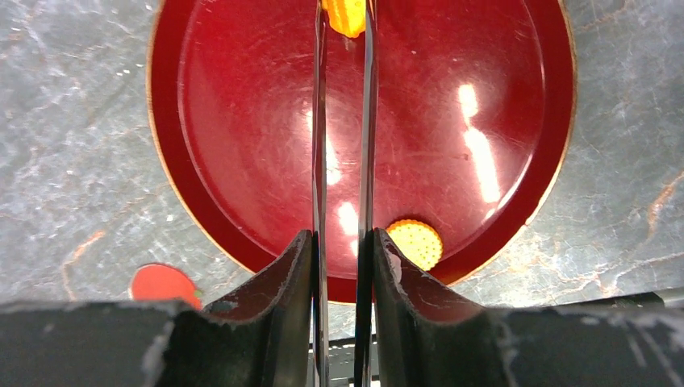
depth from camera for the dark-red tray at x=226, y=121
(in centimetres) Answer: 28.3 cm or so.
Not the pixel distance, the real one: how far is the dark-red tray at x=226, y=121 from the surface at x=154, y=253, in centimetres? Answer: Roughly 16.1 cm.
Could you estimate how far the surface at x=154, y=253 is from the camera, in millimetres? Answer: Roughly 343 mm from the viewpoint.
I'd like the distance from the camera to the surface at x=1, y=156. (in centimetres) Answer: I'd say 33.6 cm.
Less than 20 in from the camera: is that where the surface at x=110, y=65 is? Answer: Yep.
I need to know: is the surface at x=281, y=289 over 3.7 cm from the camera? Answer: Yep.
